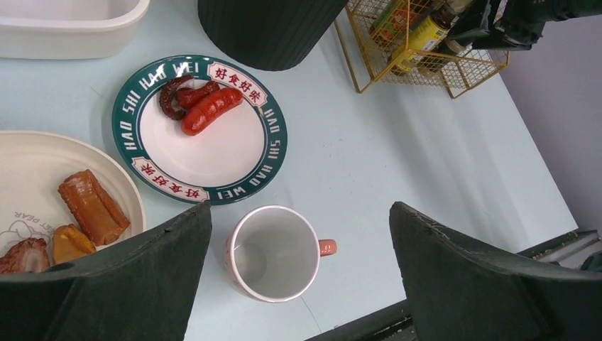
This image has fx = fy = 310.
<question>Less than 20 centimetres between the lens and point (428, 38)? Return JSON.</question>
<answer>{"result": false}</answer>
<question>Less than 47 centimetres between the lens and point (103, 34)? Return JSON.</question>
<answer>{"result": true}</answer>
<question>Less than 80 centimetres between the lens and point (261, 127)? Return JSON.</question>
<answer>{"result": true}</answer>
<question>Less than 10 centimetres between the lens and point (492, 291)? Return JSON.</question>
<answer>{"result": true}</answer>
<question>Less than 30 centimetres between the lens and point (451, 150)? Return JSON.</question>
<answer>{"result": false}</answer>
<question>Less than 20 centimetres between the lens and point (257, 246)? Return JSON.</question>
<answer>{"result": false}</answer>
